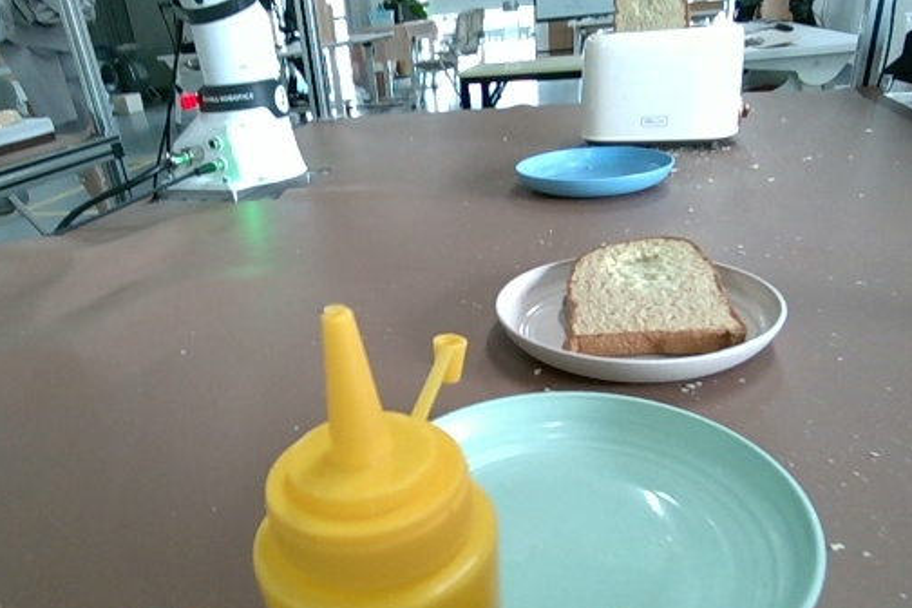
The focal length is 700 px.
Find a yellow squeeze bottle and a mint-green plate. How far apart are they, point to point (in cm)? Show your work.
Yellow squeeze bottle: at (377, 563), depth ≈ 11.7 cm
Mint-green plate: at (646, 518), depth ≈ 32.7 cm
Difference across the image ≈ 11.5 cm
Depth difference = 32.7 - 11.7 = 21.0 cm
Straight-line distance = √(difference across the image² + depth difference²) = √(11.5² + 21.0²) = 23.9 cm
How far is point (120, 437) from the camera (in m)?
0.45
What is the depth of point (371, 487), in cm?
12.1
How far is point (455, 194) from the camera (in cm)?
92.8
